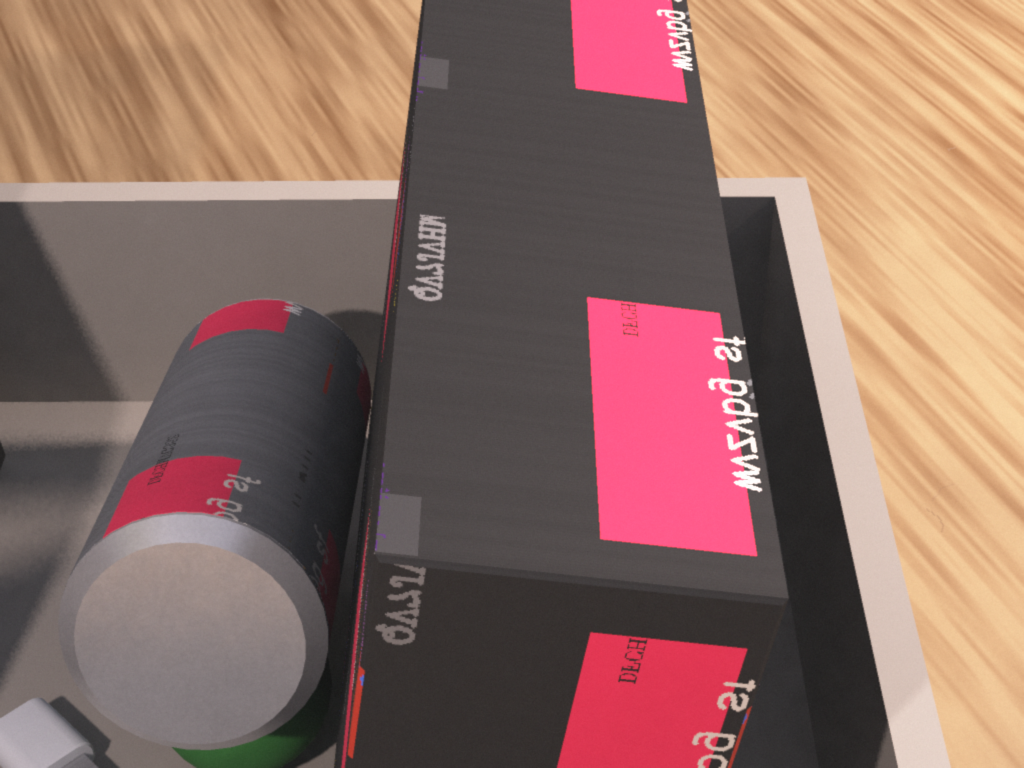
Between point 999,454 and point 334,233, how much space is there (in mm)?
205

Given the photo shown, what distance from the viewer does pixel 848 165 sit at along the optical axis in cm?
65.2

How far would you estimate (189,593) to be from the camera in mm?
340

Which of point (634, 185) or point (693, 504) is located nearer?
point (693, 504)

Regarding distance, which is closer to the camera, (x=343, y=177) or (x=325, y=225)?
(x=325, y=225)

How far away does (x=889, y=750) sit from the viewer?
0.343m

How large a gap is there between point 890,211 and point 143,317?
268 millimetres

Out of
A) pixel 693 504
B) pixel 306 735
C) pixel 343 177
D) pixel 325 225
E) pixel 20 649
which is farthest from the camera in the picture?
pixel 343 177

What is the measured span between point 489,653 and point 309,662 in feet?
0.320

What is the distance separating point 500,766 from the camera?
27.3cm

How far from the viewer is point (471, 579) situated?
249 mm

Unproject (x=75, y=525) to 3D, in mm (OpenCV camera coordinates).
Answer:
(-123, 40, 497)

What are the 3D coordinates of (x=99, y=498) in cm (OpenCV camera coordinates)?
(-11.8, 3.3, 50.6)

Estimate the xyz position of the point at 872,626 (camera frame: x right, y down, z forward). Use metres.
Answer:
(0.074, 0.050, 0.365)

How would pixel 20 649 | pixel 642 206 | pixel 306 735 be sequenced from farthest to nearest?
1. pixel 20 649
2. pixel 306 735
3. pixel 642 206

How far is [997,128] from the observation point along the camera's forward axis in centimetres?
67.2

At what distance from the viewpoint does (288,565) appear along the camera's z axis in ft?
1.119

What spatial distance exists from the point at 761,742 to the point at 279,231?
196mm

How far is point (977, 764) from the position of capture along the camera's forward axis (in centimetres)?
43.1

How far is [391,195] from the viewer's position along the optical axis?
498 millimetres

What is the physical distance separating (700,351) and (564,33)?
0.366 ft

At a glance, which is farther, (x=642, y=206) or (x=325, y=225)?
(x=325, y=225)
